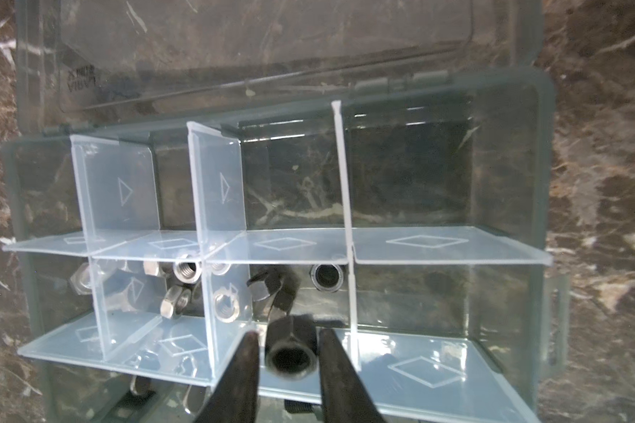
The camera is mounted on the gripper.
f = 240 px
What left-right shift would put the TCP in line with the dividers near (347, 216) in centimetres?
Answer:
2.4 right
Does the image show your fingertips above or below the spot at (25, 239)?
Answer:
below
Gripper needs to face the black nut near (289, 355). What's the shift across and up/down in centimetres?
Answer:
0.0 left / 0.6 down
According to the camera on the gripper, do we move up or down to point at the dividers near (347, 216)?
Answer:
up
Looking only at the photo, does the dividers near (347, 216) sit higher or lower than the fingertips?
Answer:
higher
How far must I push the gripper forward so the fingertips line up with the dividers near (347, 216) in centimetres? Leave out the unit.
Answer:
2.7
